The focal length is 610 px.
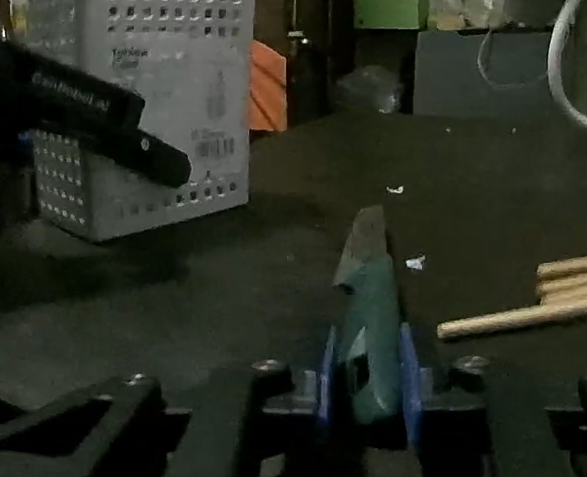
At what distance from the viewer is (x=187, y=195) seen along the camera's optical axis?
32.8 centimetres

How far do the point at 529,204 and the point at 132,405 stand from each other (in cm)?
34.7

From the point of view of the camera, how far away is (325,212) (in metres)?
0.36

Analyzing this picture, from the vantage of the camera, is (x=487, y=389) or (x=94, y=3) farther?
(x=94, y=3)

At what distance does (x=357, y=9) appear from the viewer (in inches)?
85.97

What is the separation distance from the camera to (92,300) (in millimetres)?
237

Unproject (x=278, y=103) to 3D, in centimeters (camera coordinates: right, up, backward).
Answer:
(-5.4, 44.6, -198.7)

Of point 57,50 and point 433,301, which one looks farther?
point 57,50

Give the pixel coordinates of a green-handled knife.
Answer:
(371, 321)

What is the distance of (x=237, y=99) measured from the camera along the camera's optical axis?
339 millimetres

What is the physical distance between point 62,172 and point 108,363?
14.5 cm

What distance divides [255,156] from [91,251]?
0.800ft

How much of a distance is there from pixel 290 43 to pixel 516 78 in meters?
0.86

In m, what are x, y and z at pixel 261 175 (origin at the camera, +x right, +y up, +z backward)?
(-0.024, 0.046, -0.451)

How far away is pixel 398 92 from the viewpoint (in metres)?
2.10

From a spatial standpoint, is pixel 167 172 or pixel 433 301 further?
pixel 167 172

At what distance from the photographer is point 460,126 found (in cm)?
69.2

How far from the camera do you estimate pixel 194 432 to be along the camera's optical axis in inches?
3.09
